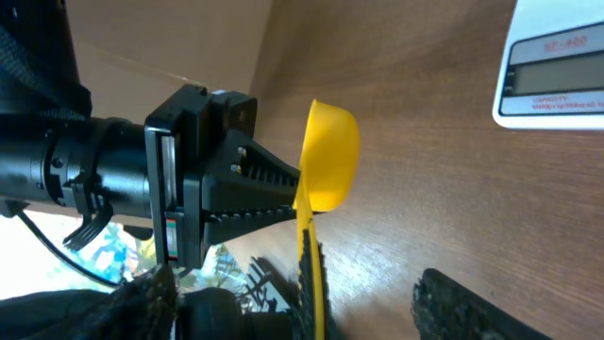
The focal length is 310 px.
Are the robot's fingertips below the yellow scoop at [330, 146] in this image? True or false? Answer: true
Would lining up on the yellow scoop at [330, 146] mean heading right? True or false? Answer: true
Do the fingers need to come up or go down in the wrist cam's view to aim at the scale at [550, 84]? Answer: up
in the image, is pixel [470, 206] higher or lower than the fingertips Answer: higher
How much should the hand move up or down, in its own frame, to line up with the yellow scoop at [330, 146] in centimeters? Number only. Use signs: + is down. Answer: -1.6
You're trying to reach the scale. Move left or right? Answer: right
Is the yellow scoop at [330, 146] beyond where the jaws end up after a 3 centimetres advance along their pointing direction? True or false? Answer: true
